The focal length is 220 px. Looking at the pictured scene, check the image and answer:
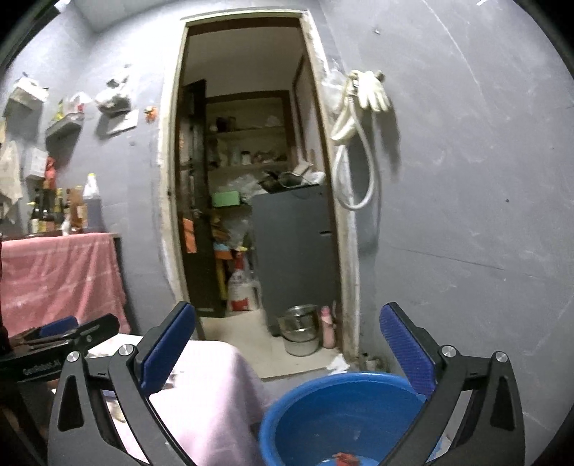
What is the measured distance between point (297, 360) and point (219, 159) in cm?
182.1

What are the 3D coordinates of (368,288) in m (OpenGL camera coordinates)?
(0.356, -0.209, -0.880)

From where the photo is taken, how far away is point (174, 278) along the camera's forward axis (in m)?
0.781

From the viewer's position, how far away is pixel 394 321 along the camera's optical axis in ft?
0.296

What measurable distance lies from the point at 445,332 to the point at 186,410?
64.0cm

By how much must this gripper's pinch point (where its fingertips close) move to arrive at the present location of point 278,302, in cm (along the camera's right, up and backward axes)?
(-3.9, -32.1, -109.1)

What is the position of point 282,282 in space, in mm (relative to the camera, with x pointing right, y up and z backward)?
(-15, -243, -1216)

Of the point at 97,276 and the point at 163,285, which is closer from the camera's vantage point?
the point at 97,276

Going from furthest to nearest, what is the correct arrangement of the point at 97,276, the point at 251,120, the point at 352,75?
the point at 251,120, the point at 352,75, the point at 97,276

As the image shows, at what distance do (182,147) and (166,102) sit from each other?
2.759 feet

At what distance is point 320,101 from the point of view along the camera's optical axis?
2.782 feet

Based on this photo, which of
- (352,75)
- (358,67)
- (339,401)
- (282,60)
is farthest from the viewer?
(282,60)

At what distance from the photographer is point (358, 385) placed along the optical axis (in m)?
0.328

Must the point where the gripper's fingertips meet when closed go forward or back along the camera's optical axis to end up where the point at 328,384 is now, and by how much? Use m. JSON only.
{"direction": "forward", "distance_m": 0.207}

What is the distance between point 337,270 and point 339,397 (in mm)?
655

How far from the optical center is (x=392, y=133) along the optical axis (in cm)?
62.0

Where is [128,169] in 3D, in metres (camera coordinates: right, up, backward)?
(-0.650, 0.288, -0.713)

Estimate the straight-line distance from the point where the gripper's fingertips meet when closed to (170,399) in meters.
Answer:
0.250

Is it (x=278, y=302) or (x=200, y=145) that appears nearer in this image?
(x=278, y=302)

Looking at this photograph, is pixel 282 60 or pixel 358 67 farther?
pixel 282 60

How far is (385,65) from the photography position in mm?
528

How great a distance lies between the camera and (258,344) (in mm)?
1186

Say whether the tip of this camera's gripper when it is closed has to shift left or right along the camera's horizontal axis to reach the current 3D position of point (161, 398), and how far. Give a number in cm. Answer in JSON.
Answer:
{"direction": "left", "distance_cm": 16.9}

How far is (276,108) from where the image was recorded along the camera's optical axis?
6.619 ft

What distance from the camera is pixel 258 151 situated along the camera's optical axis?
205.8 cm

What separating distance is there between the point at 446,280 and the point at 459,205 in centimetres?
20.5

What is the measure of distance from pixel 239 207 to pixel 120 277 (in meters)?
1.393
